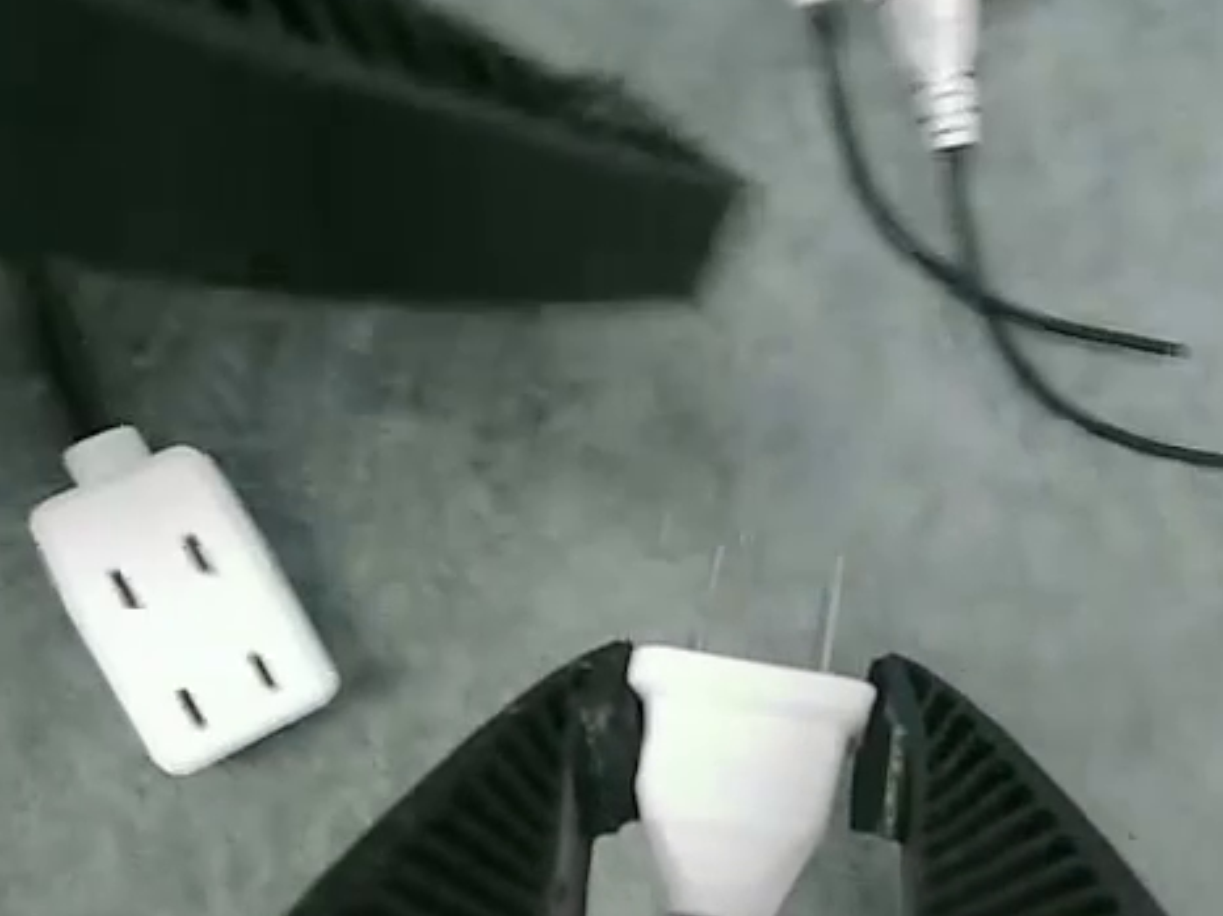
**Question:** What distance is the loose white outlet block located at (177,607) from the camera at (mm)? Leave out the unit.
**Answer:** 200

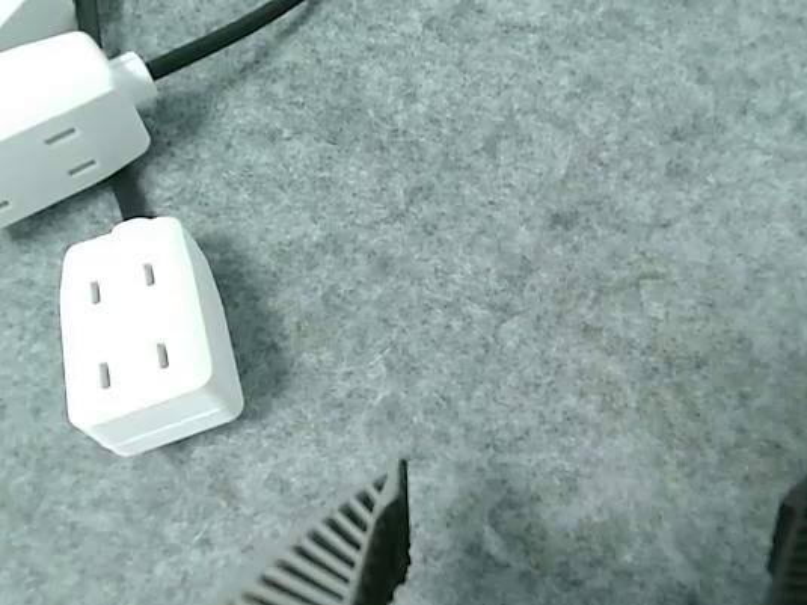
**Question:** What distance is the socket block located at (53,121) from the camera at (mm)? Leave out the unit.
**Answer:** 151

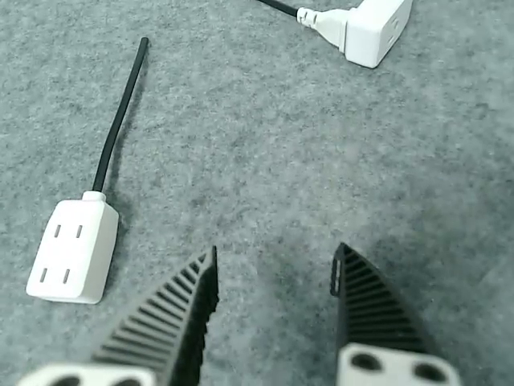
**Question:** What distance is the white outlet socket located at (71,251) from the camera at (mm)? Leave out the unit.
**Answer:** 159

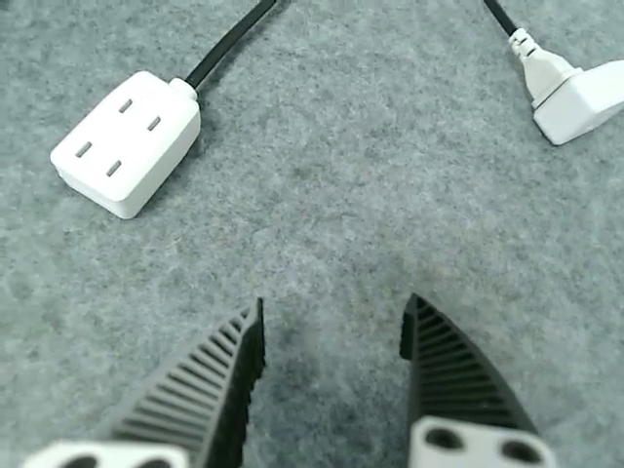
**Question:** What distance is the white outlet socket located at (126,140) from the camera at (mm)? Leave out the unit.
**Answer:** 139

